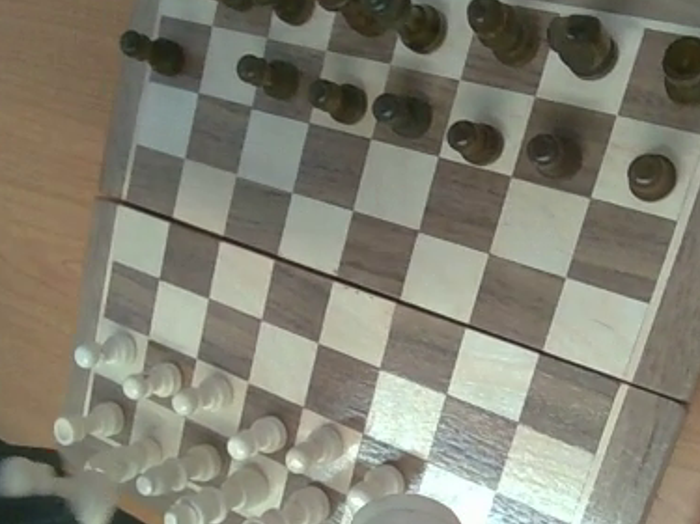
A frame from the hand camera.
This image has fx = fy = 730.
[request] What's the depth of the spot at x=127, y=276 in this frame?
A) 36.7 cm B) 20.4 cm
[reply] A)
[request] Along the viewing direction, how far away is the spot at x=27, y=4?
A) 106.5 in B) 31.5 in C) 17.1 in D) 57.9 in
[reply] C)
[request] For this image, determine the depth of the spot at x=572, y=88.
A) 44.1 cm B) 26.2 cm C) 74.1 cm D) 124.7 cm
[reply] B)
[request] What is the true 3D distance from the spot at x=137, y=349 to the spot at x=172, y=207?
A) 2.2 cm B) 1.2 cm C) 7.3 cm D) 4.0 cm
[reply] C)
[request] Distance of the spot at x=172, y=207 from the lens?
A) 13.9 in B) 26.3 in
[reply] A)
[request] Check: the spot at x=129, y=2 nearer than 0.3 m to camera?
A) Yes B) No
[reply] B)
